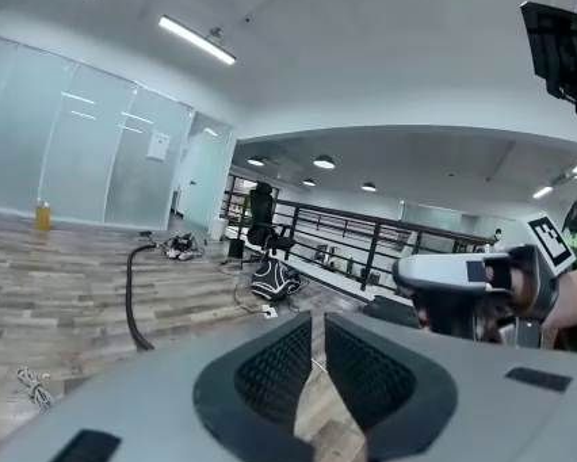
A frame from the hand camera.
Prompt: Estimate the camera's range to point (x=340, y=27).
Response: In this image, the depth of point (x=340, y=27) is roughly 2.26 metres.

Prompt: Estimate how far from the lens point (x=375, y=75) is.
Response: In this image, the depth of point (x=375, y=75) is roughly 2.29 metres.

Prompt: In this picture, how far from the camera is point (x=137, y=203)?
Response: The camera sees point (x=137, y=203) at a depth of 3.38 metres.

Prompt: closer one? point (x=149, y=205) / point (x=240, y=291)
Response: Comparing how far point (x=149, y=205) and point (x=240, y=291) are from the camera, the nearer is point (x=240, y=291).

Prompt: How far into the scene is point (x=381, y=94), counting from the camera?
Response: The distance between the lens and point (x=381, y=94) is 2.25 metres.

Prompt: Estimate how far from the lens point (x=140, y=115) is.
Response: Point (x=140, y=115) has a depth from the camera of 2.98 metres.

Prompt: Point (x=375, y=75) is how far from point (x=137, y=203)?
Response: Measured point to point, point (x=137, y=203) and point (x=375, y=75) are 4.51 metres apart.

